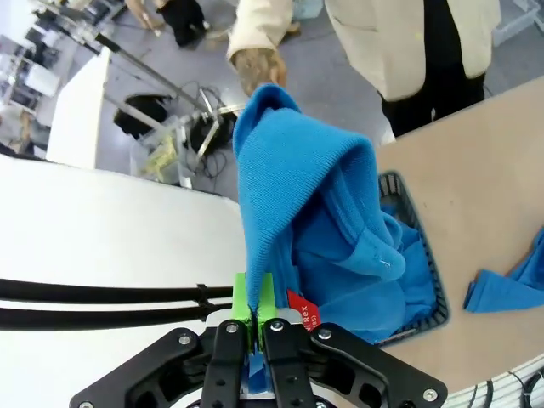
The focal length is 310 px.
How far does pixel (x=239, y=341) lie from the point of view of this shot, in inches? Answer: ~3.9 in.
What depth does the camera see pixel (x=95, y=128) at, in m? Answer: ~1.310 m.
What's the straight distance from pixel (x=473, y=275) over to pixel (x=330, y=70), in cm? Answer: ~157.7 cm.
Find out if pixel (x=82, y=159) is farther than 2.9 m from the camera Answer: No.
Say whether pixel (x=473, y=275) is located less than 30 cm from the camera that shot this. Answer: No.
